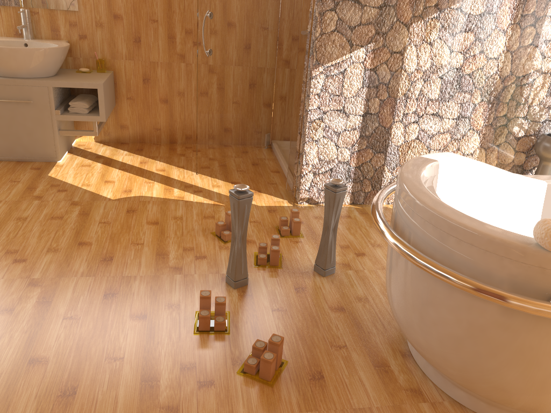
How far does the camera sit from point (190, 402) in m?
1.55

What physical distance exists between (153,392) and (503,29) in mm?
2642

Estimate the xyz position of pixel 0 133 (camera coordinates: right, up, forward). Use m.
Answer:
(-1.88, 0.50, 3.26)

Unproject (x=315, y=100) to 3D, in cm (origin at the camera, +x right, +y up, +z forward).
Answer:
(23, 61, 274)

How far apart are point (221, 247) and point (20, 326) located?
3.24 ft

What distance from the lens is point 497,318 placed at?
4.34 feet

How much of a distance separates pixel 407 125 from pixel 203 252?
4.79 ft

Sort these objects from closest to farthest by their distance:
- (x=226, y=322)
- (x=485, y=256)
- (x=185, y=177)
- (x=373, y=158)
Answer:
(x=485, y=256), (x=226, y=322), (x=373, y=158), (x=185, y=177)

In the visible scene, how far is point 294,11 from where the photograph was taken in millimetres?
3704

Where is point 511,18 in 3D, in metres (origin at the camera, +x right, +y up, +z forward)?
(1.35, 1.07, 2.73)

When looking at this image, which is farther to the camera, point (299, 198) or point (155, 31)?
point (155, 31)

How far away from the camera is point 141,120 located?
387 centimetres

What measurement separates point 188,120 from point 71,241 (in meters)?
1.78

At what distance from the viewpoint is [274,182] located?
11.1ft

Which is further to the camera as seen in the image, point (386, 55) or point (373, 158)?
point (373, 158)

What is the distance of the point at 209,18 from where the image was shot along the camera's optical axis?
298 centimetres

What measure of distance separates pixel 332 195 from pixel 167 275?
0.84 meters

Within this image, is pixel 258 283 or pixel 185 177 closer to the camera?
pixel 258 283

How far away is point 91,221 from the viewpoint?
2.63 m

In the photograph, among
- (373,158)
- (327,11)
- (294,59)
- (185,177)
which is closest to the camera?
(327,11)

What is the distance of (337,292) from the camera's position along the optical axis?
219cm

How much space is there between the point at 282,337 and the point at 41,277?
1.16 m

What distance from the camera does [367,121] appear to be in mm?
2850
